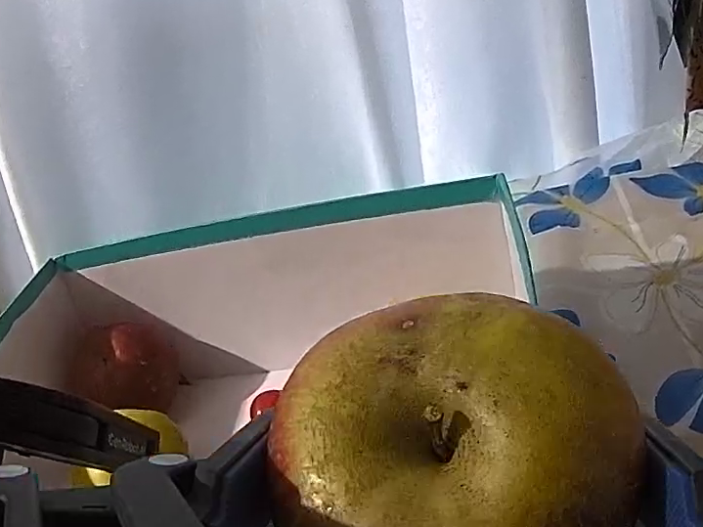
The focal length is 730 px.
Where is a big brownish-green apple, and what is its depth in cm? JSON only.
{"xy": [458, 445], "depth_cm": 10.3}
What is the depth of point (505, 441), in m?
0.101
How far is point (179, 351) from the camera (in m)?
0.443
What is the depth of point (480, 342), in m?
0.112
